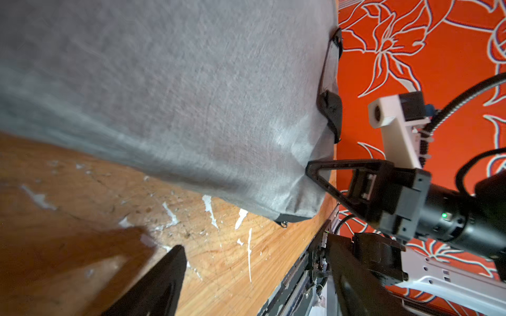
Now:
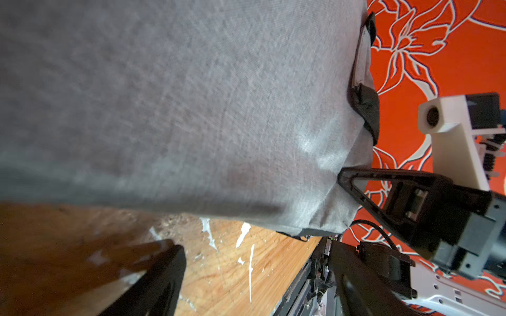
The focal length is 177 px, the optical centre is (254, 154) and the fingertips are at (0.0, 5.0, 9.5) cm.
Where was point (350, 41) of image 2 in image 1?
[318, 53]
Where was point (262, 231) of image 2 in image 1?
[258, 217]
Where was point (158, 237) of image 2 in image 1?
[169, 211]
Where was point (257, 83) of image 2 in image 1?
[234, 85]
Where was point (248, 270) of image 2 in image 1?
[247, 251]
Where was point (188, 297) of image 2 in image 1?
[195, 267]
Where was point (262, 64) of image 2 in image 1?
[237, 71]
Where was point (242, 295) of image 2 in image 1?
[242, 273]
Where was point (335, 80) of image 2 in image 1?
[307, 85]
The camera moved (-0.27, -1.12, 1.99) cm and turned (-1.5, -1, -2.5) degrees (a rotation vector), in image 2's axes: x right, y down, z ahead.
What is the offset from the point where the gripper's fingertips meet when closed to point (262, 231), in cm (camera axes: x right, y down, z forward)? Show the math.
Same point in image 1: (258, 217)
Lens distortion: small
Without the rotation = (258, 217) rotated by (1.5, 1, 2.5) degrees = (258, 212)
Disparity in y = 212 − 231 = -19 px
Pixels from centre = 212 − 154 = 58 px
Depth = (focal length × move down − pixels from centre × move ahead) ÷ disparity = (177 × (-1.12) − 58 × 1.99) ÷ (-19) = (-198.24 − 115.42) ÷ (-19) = -313.66 ÷ (-19) = 16.5 cm
Right of the camera ≈ 0.7 cm
Down from the camera ≈ 6.8 cm
Offset = (right, down, depth) − fingertips = (0.7, 6.8, 16.5) − (0.0, 5.0, 9.5) = (0.7, 1.8, 7.0) cm
If I closed now, would that point be between the fingertips? no
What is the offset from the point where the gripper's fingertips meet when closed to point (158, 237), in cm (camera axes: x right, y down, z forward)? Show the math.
Same point in image 1: (169, 211)
Lens distortion: small
Without the rotation = (169, 211) rotated by (1.5, 1, 2.5) degrees = (171, 202)
Disparity in y = 202 − 237 = -35 px
Pixels from centre = 202 − 154 = 48 px
Depth = (focal length × move down − pixels from centre × move ahead) ÷ disparity = (177 × (-1.12) − 48 × 1.99) ÷ (-35) = (-198.24 − 95.52) ÷ (-35) = -293.76 ÷ (-35) = 8.4 cm
Right of the camera ≈ -4.6 cm
Down from the camera ≈ 3.7 cm
Offset = (right, down, depth) − fingertips = (-4.6, 3.7, 8.4) − (0.0, 5.0, 9.5) = (-4.6, -1.3, -1.1) cm
If I closed now, would that point be between the fingertips? maybe
